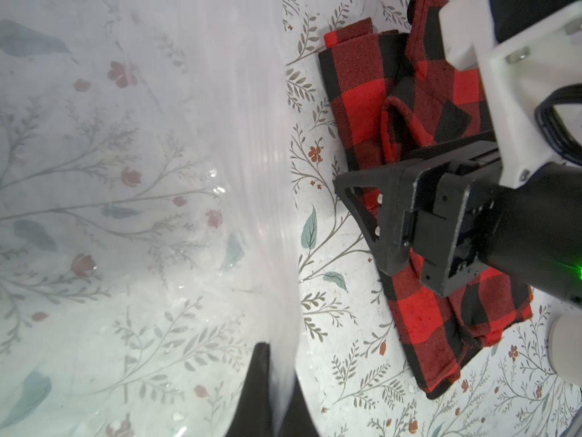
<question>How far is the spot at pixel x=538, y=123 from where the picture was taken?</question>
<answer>10.0cm</answer>
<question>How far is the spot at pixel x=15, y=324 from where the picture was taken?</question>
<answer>11.4cm</answer>
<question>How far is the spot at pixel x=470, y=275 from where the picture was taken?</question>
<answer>13.1cm</answer>
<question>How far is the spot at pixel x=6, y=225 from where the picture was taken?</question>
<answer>11.4cm</answer>
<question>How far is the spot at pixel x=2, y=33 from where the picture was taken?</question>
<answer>11.5cm</answer>
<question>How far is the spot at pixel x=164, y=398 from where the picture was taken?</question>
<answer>14.2cm</answer>
